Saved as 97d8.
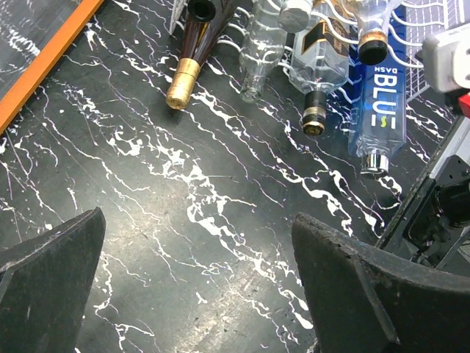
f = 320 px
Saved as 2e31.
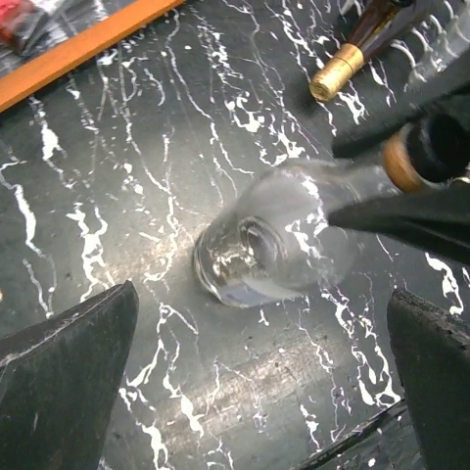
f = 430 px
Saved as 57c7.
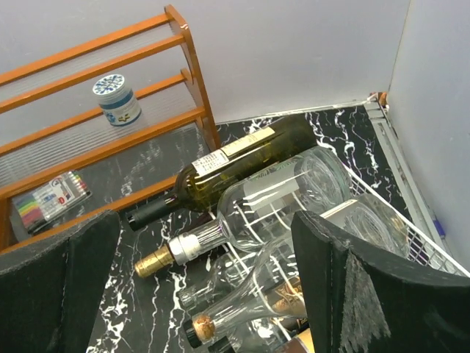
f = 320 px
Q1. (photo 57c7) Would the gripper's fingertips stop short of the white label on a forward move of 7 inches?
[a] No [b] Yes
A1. b

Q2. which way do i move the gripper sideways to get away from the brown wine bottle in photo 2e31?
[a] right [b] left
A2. b

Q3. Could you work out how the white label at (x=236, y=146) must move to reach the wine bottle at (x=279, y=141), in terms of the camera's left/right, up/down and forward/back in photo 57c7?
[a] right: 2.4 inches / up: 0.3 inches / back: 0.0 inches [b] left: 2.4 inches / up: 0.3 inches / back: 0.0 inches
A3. a

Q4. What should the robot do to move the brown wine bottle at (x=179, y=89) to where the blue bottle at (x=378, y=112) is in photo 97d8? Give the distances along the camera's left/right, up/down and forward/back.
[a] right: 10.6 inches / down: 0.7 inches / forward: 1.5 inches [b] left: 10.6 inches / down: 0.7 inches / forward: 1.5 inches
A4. a

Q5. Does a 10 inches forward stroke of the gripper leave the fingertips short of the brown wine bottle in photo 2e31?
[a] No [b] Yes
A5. b

